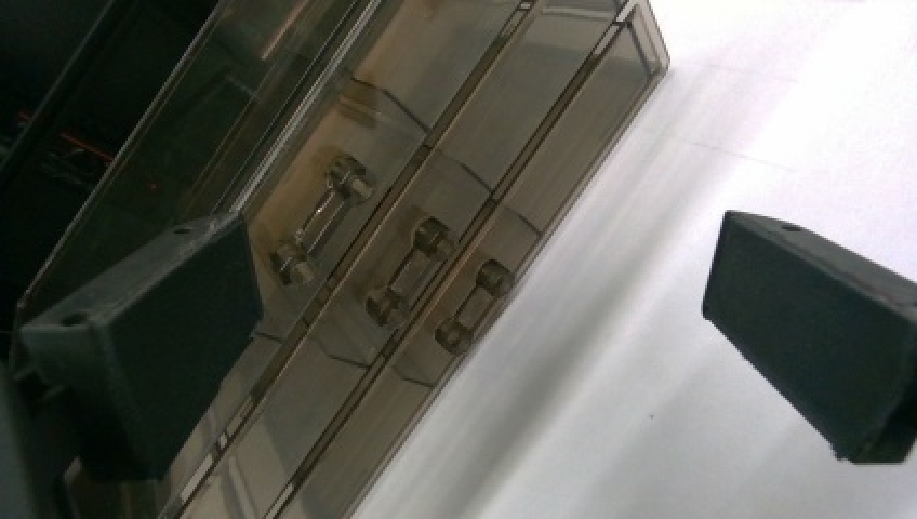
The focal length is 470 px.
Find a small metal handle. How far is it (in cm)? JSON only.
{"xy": [390, 299], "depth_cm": 14.0}
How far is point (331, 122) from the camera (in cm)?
11.2
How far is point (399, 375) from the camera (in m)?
0.165
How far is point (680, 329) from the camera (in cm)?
14.2
